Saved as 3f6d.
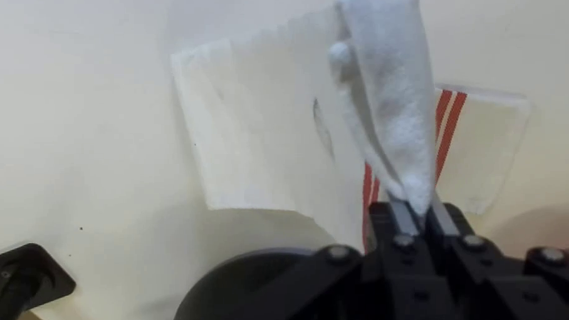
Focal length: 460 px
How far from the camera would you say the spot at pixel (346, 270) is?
about 11.2 cm
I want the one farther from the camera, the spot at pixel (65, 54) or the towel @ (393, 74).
the spot at pixel (65, 54)
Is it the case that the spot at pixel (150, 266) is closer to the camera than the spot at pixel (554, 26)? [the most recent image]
no
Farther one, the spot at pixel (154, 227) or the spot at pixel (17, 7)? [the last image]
the spot at pixel (154, 227)
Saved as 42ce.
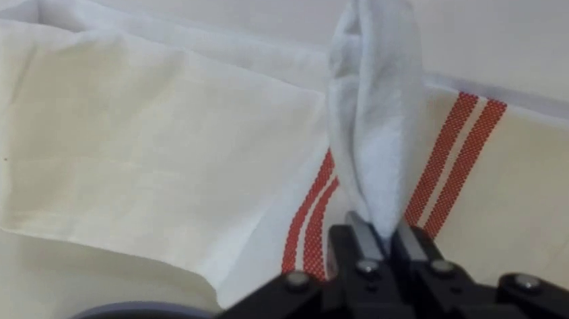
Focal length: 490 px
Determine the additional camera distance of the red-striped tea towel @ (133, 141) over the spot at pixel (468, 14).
about 5.1 cm
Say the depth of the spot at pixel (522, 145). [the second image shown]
about 26.4 cm
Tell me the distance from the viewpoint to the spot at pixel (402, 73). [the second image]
about 15.4 cm
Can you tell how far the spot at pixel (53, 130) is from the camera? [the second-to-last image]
about 46.0 cm
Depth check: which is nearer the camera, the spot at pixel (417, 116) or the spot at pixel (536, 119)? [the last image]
the spot at pixel (417, 116)
